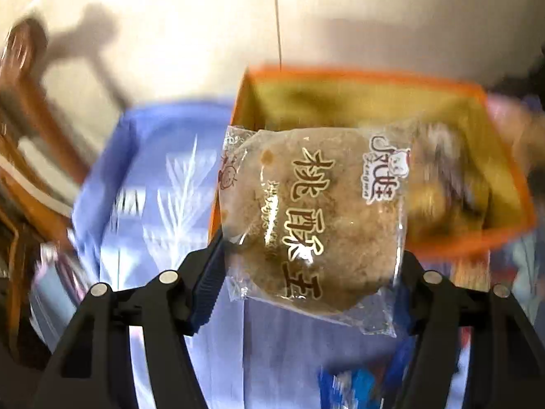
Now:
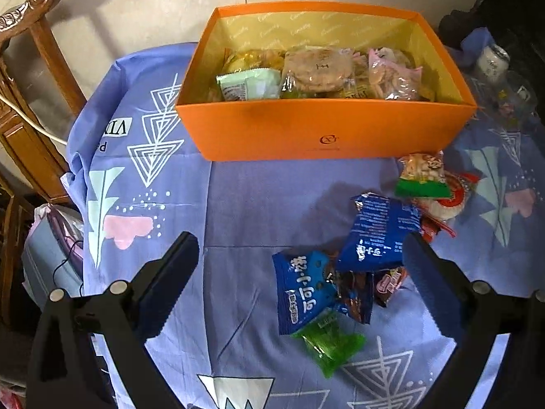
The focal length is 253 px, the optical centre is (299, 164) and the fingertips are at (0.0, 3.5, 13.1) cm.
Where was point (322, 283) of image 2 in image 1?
[368, 404]
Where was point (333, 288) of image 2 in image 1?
[378, 406]
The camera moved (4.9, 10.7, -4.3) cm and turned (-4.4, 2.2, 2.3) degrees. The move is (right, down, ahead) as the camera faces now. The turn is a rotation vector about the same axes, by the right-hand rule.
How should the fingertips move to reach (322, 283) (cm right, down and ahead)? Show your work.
In image 1: (368, 404)
Lens distortion: too large to triangulate
Estimated depth ≈ 22.5 cm
Right of the camera ≈ 2.2 cm
Down from the camera ≈ 11.6 cm
Offset = (right, down, depth) - fingertips = (2.2, 11.6, 22.5) - (0.0, 3.5, 13.1) = (2.2, 8.1, 9.4) cm
Between the fingers? no
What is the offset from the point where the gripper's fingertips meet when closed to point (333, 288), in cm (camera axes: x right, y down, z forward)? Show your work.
In image 1: (378, 406)
Lens distortion: too large to triangulate
Estimated depth ≈ 21.9 cm
Right of the camera ≈ 3.2 cm
Down from the camera ≈ 11.8 cm
Offset = (right, down, depth) - fingertips = (3.2, 11.8, 21.9) - (0.0, 3.5, 13.1) = (3.2, 8.3, 8.8) cm
Between the fingers? no
